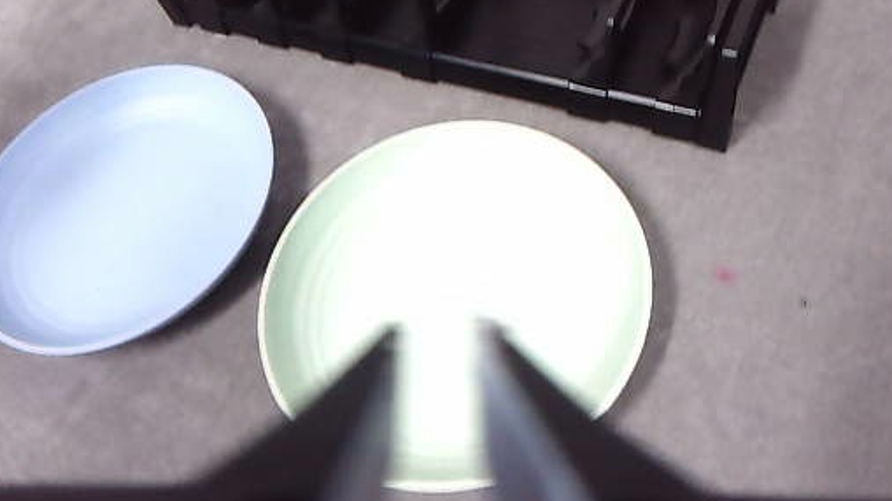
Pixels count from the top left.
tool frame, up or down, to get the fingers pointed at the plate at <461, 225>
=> down
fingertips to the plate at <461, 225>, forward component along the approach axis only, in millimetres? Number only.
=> 291
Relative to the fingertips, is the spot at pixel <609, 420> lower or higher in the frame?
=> lower
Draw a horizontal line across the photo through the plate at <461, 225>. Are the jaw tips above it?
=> no
